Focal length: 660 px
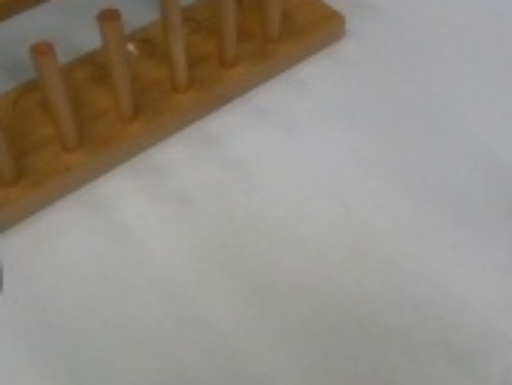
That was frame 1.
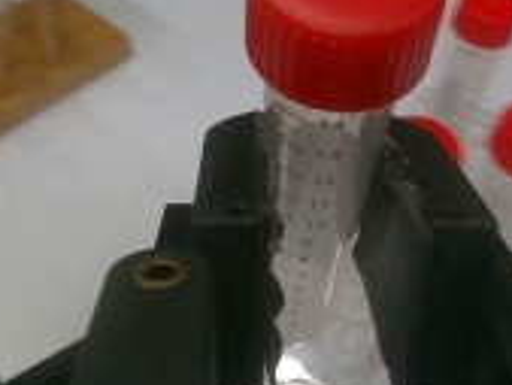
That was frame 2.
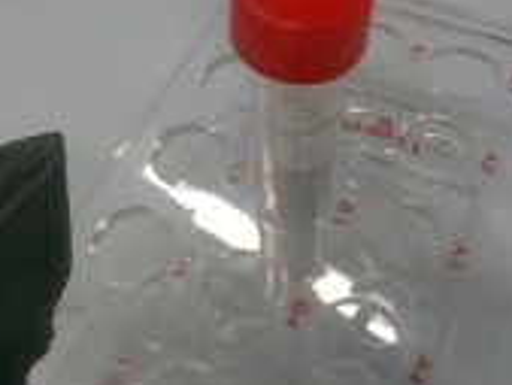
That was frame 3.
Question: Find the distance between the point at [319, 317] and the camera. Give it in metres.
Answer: ~0.127 m

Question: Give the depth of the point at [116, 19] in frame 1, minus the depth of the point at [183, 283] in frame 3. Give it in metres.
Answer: 0.132 m

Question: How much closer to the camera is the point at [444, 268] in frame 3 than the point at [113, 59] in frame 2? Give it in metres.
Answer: 0.219 m

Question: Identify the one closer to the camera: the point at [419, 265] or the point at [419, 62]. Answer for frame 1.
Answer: The point at [419, 265]

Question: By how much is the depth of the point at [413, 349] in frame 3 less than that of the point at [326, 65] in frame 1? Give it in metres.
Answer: 0.231 m

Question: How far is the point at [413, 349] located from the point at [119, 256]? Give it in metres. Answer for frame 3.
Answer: ~0.059 m

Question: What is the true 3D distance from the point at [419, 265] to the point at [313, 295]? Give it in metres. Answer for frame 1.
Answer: ~0.046 m

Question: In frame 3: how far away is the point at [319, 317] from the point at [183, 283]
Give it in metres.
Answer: ~0.027 m

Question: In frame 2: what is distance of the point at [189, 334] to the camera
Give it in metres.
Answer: ~0.062 m

